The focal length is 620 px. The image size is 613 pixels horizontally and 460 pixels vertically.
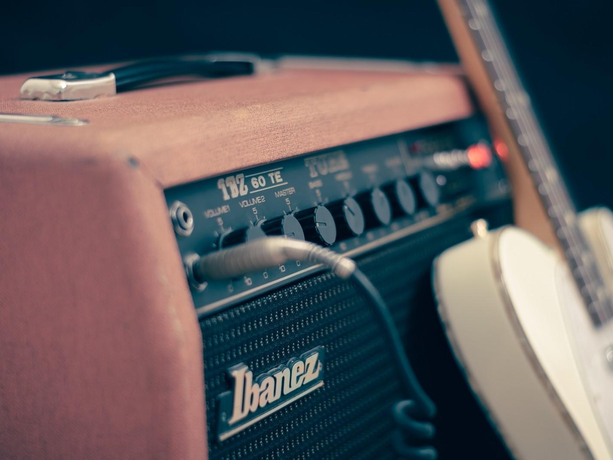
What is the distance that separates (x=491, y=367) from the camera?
0.63 meters

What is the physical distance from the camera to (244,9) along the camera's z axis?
121cm

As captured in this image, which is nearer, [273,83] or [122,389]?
[122,389]

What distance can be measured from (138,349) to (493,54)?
25.2 inches

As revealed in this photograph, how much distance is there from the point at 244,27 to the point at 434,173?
671mm

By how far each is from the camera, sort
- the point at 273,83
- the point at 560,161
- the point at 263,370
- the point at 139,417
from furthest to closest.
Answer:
the point at 560,161 > the point at 273,83 > the point at 263,370 > the point at 139,417

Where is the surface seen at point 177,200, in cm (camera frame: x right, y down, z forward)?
(-8, -2, 41)

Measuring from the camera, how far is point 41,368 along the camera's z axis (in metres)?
0.39

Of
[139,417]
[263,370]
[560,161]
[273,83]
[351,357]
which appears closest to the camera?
[139,417]

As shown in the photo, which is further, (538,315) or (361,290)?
(538,315)

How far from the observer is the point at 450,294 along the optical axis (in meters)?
0.64

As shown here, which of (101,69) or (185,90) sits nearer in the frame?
(185,90)

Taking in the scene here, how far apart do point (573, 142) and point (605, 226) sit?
1.84 feet

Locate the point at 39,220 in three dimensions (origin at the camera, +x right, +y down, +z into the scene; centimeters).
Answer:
(-16, -1, 37)

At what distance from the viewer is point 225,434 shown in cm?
43

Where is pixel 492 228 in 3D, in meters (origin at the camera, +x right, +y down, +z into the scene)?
(0.24, 0.00, 0.81)

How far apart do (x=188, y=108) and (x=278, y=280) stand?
0.15 metres

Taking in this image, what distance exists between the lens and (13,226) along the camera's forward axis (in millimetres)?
389

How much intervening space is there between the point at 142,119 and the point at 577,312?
1.83 feet

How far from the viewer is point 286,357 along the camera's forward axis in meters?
0.48

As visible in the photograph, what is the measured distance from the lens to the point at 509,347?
0.62m

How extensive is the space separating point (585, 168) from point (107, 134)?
1224mm

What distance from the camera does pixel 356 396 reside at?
56 centimetres
